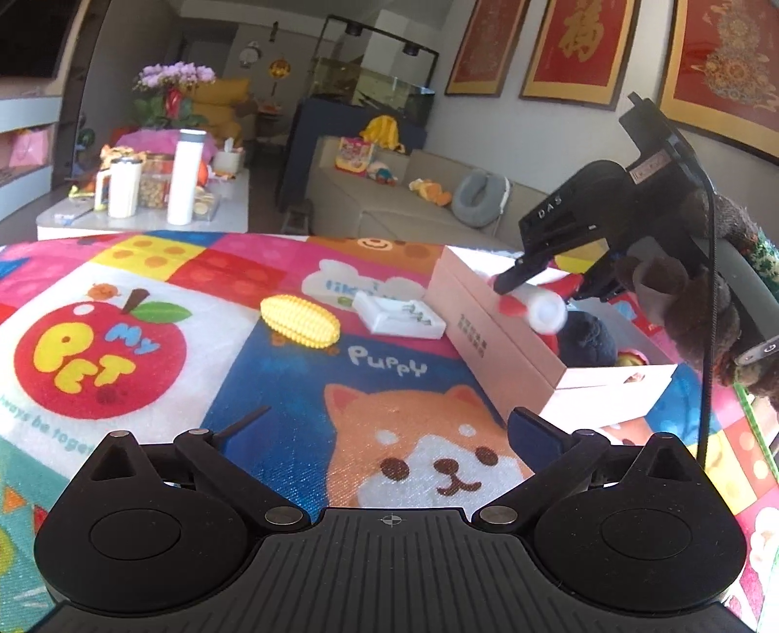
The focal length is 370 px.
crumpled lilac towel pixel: Not in frame
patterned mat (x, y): (x=195, y=370)
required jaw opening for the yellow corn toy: 3.1 centimetres
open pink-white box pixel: (x=507, y=351)
